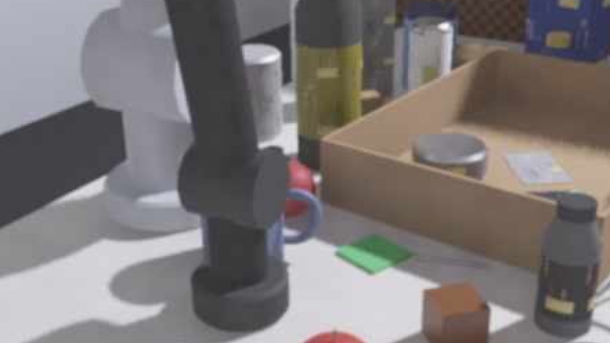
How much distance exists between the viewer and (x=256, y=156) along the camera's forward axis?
681 mm

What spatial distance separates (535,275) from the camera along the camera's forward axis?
0.805m

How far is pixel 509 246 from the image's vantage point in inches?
32.12

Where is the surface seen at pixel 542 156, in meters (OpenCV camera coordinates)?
(0.279, -0.017, 1.040)

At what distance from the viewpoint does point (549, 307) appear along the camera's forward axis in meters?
0.713

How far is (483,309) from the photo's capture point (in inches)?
26.95

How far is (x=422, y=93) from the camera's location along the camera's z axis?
3.472 ft

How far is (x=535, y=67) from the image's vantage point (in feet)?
3.845

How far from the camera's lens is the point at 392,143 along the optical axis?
1.030 m

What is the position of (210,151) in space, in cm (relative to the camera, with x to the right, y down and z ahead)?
(-7.3, -1.6, 66.6)

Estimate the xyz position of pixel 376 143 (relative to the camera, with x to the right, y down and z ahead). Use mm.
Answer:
(82, -33, 1003)

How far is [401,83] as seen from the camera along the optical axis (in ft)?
4.218
